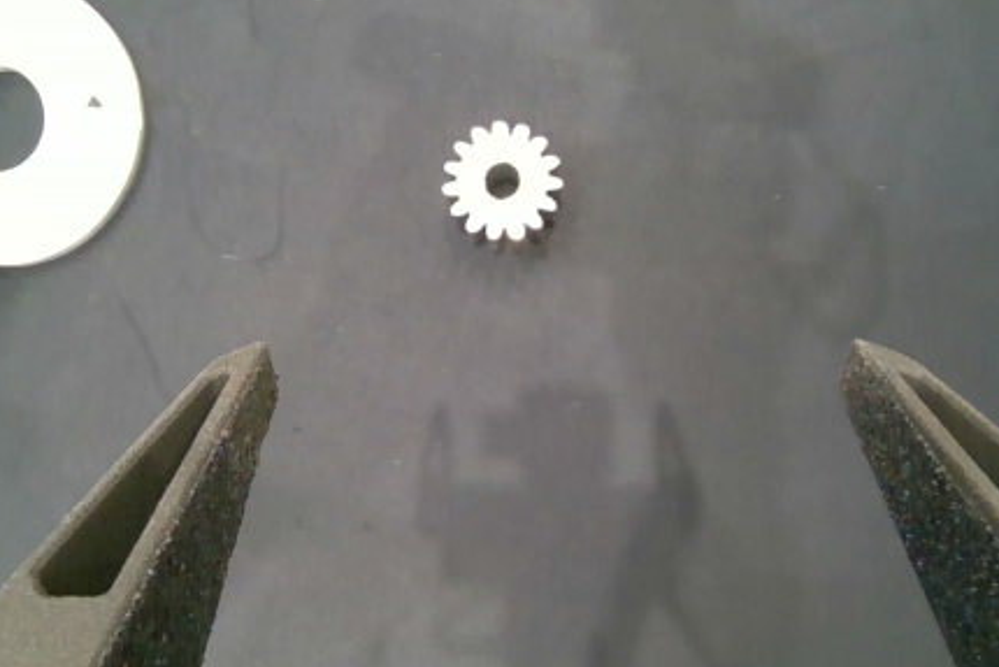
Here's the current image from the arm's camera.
Give me the depth of the small gear at <502, 187>.
The depth of the small gear at <502, 187> is 13.4 inches.
Find the true width of the small gear at <502, 187>.
The width of the small gear at <502, 187> is 1.7 inches.
